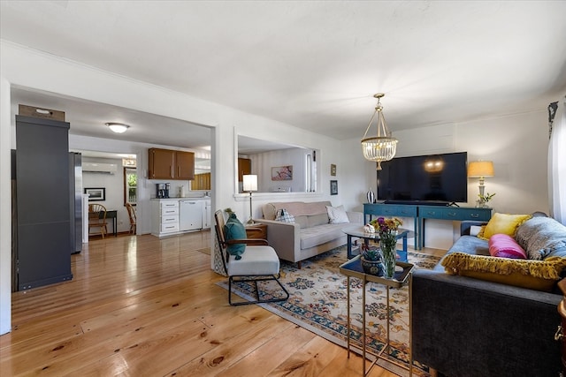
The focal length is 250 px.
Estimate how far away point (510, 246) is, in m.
2.08
